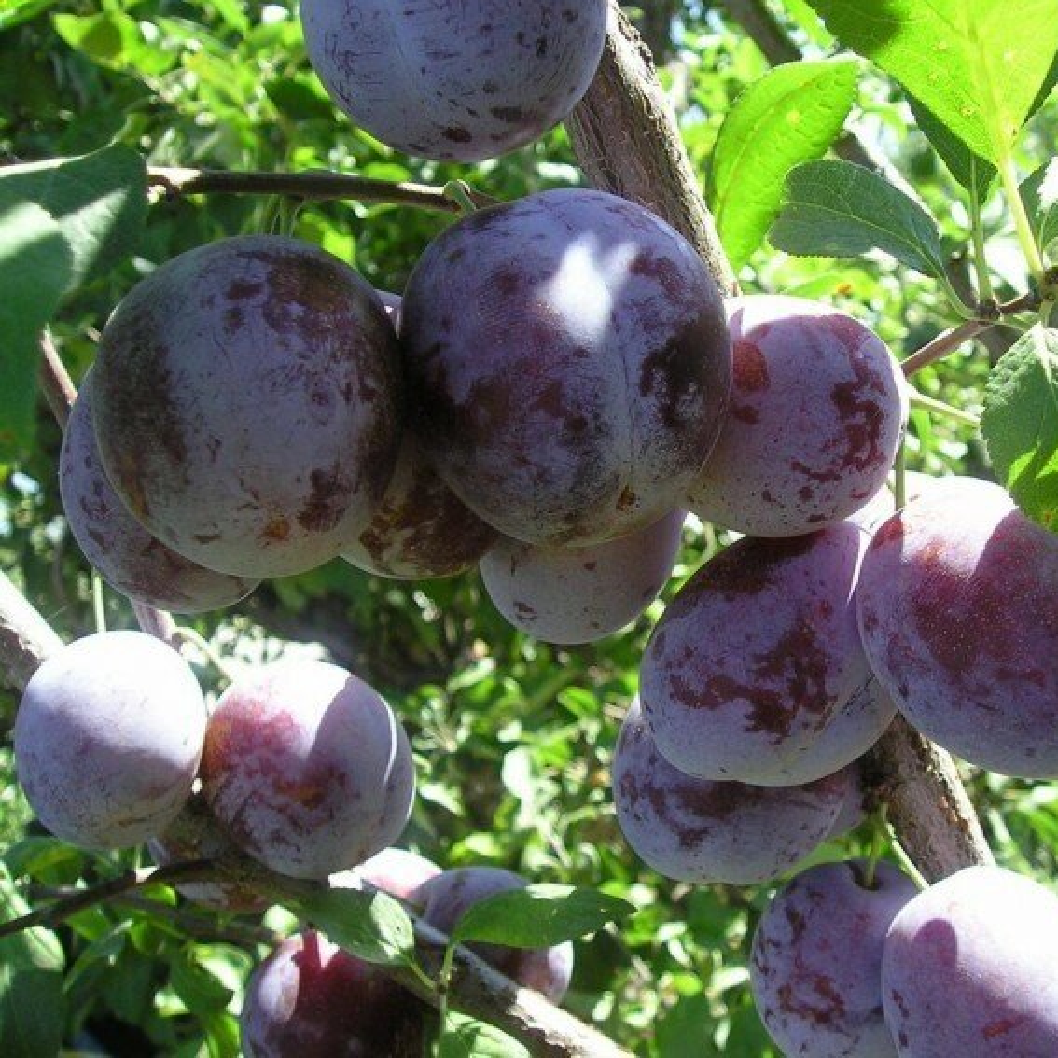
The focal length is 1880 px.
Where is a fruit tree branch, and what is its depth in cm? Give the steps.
Pixel: (674, 194)
Endpoints: (614, 15), (958, 866)
Size in the image = √((958 - 614)² + (866 - 15)²) = 918 px
Actual size ≈ 15.2 cm
Distance from the camera = focal length · actual size / size in the image = 1880 · 15.2 / 918 = 31.1 cm
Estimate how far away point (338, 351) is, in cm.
24.6
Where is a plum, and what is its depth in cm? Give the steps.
Pixel: (566, 364)
Endpoints: (532, 196), (599, 540)
Size in the image = √((599 - 532)² + (540 - 196)²) = 350 px
Actual size ≈ 4.7 cm
Distance from the camera = focal length · actual size / size in the image = 1880 · 4.7 / 350 = 25.2 cm
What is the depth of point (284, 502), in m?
0.24
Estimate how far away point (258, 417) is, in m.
0.24
